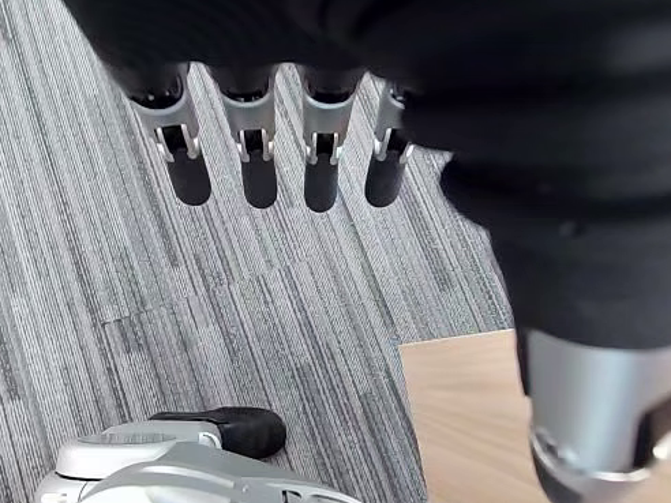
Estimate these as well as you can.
Q1. Give the depth of the point at <119, 273> relative to the camera. (in centimetres) Format: JSON
A1. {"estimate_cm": 56.7}

Q2. Is the camera more than 40 centimetres away from the point at <398, 265>? Format: JSON
A2. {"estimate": true}

Q3. Does the point at <385, 420> lie farther from the camera than the point at <536, 500>? Format: JSON
A3. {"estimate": true}

Q4. need distance the point at <398, 265> to the point at <407, 145>
(in centimetres) Format: JSON
A4. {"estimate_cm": 56.0}

Q5. Guess how far the point at <123, 251> is from the lens. (in centimetres) Format: JSON
A5. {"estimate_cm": 57.7}

Q6. Compute the depth of the point at <407, 145> in camera coordinates. (in centimetres) Format: JSON
A6. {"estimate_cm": 14.4}

Q7. What depth does the camera see the point at <45, 206> at in centimetres? Format: JSON
A7. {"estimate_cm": 56.4}

Q8. How distant is the point at <45, 206> from the point at <385, 420> in centimetres? Format: JSON
A8. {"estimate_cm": 58.0}

